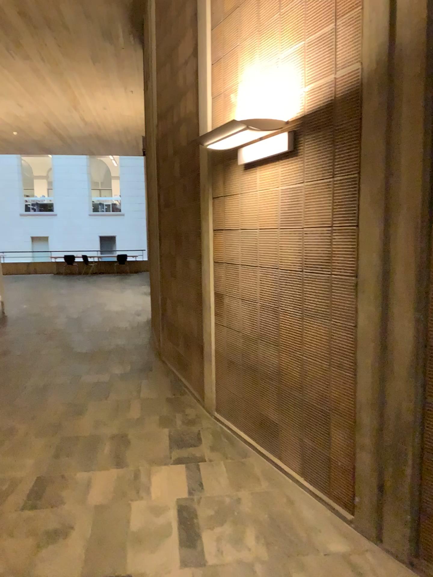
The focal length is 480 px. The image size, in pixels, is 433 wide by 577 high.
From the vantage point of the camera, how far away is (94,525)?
254cm

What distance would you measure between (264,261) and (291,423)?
104 cm

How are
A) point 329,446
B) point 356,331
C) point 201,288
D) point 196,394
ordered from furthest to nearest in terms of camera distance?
point 196,394
point 201,288
point 329,446
point 356,331

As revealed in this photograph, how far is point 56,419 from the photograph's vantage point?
13.0ft

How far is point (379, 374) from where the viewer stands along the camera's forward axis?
227cm

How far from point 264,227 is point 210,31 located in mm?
1690

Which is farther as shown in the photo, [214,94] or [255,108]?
[214,94]

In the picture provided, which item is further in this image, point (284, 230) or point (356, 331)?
point (284, 230)

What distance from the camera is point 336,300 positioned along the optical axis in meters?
2.54

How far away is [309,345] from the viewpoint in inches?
109

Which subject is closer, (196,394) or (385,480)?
(385,480)

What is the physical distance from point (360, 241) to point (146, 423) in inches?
95.1

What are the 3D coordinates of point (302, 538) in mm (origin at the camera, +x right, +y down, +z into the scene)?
(424, 1261, 2402)

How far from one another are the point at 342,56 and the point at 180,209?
96.3 inches

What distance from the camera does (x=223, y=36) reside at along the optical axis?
3.50m

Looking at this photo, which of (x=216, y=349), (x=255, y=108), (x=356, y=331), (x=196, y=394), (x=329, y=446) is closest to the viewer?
(x=356, y=331)

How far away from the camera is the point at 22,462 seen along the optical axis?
326cm

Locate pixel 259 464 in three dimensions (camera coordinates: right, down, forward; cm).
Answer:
(28, 118, 319)

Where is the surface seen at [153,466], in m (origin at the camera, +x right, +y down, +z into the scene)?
(-0.42, 1.18, 3.16)

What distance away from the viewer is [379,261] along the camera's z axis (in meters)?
2.22

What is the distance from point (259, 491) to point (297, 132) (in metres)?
2.10

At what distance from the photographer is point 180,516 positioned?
2.60 m

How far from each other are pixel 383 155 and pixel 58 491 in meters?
2.59
